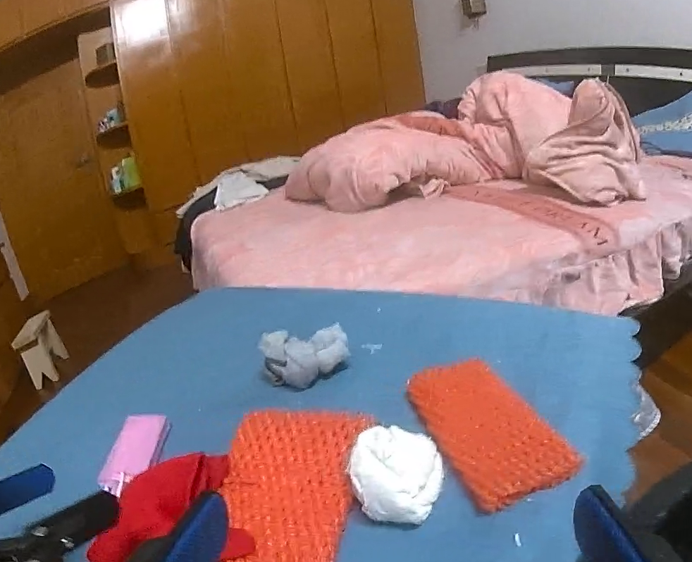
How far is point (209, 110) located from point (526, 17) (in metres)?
2.19

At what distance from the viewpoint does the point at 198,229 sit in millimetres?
1472

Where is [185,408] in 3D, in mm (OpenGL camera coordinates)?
(-148, -109, -363)

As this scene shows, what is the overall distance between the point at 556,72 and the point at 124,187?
9.631 feet

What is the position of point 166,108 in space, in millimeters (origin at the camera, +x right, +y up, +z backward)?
(-1275, 1261, -2720)

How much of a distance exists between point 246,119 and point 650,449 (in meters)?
3.09

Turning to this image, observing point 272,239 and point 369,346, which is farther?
point 272,239

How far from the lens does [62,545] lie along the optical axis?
126 mm

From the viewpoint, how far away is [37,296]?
3.04m

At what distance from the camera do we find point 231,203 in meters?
1.59

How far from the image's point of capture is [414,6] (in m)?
3.20

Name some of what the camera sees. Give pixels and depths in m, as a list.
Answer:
- red cloth [162, 508]: 0.213 m

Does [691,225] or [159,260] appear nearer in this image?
[691,225]

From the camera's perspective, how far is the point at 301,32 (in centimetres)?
293.9

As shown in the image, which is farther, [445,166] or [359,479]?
[445,166]

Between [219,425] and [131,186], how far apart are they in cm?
306.0

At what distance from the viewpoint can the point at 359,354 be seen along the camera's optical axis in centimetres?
38.8

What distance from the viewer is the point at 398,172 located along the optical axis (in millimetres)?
1050
